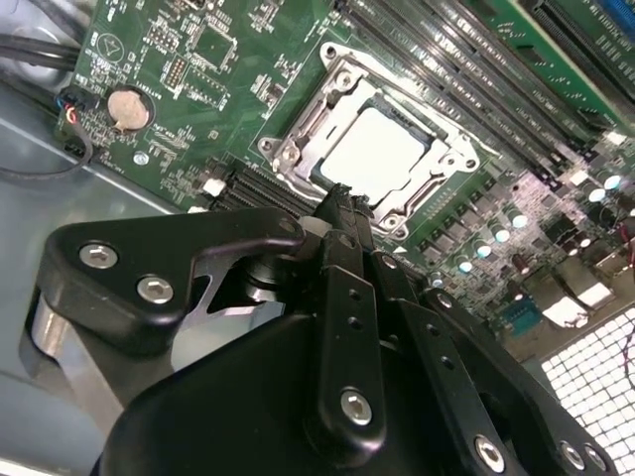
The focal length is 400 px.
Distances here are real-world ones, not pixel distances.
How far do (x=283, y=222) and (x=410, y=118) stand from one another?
0.11m

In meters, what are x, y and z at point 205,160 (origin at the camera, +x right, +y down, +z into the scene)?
(-0.059, -0.041, 0.213)

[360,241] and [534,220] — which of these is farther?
[534,220]

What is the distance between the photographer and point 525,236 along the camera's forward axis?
235 mm

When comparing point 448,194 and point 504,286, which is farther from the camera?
point 504,286

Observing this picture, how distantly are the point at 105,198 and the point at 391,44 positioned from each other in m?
0.16

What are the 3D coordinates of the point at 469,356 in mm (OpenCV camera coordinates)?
(40, 31, 101)

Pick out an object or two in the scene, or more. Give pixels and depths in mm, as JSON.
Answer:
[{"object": "cpu", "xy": [377, 153], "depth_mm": 200}]

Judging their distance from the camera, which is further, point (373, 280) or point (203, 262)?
point (373, 280)

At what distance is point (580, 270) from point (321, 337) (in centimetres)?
22.1

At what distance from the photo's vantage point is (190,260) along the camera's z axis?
8.1 cm

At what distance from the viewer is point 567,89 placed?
6.82 inches

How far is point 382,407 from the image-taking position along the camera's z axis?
65 mm

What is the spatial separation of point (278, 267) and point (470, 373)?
0.06m

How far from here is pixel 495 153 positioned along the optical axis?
206 millimetres

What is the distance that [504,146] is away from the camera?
0.20 m

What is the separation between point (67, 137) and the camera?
8.09 inches

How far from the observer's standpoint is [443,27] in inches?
6.77
